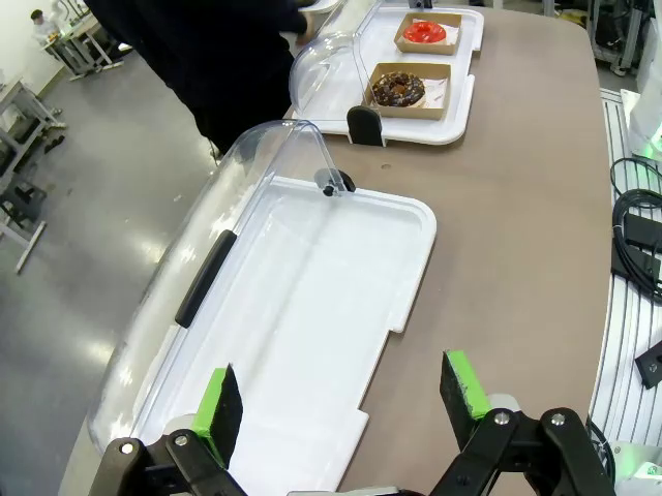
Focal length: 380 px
point (598,423) depth from viewpoint (cm): 42.5
lens-to-point (326,372) distance (cm): 43.6
point (622,126) distance from viewpoint (cm): 63.8
closer to camera (the red glazed donut near (424,31) vs point (98,209)): red glazed donut near (424,31)
camera distance the chocolate donut near (398,87) minus point (580,135) (cm): 10.2
camera range to point (29,195) (cm): 257.2
